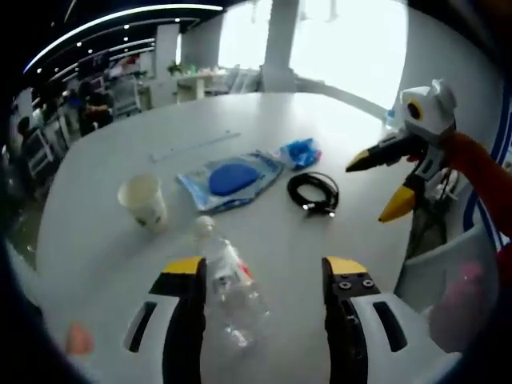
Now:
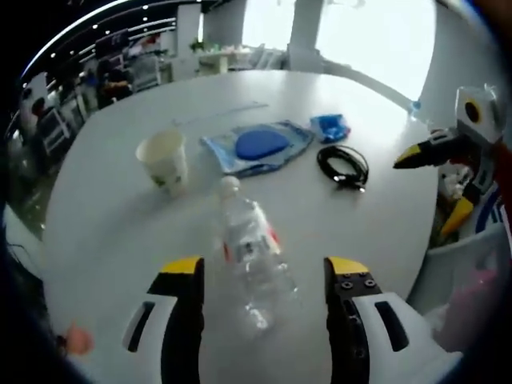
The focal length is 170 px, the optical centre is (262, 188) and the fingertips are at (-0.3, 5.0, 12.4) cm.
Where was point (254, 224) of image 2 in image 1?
[226, 260]
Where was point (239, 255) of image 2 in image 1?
[215, 287]
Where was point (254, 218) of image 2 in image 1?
[226, 255]
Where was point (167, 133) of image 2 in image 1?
[144, 177]
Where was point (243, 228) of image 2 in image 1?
[217, 265]
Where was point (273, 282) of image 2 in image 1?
[248, 307]
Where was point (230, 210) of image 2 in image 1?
[205, 248]
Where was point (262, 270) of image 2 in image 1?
[238, 297]
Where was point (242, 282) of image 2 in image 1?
[222, 308]
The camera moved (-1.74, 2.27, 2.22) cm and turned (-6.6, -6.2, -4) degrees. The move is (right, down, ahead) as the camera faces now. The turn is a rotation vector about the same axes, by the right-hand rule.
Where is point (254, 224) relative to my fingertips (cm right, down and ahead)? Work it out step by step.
Same point in image 1: (226, 260)
Lens distortion: too large to triangulate
Depth by eye ≈ 15.7 cm
Right of the camera = (x - centre x) × depth / focal length = (254 - 262) × 15.7 / 170 = -0.7 cm
Down from the camera = (y - centre y) × depth / focal length = (224 - 188) × 15.7 / 170 = 3.3 cm
Offset = (right, down, depth) - fingertips = (-0.7, 3.3, 15.7) - (-0.3, 5.0, 12.4) = (-0.4, -1.7, 3.3) cm
Between the fingers? no
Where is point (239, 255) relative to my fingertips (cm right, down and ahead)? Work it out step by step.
Same point in image 1: (215, 287)
Lens distortion: too large to triangulate
Depth by eye ≈ 13.8 cm
Right of the camera ≈ -2.0 cm
Down from the camera ≈ 5.8 cm
Offset = (right, down, depth) - fingertips = (-2.0, 5.8, 13.8) - (-0.3, 5.0, 12.4) = (-1.7, 0.8, 1.4) cm
Between the fingers? maybe
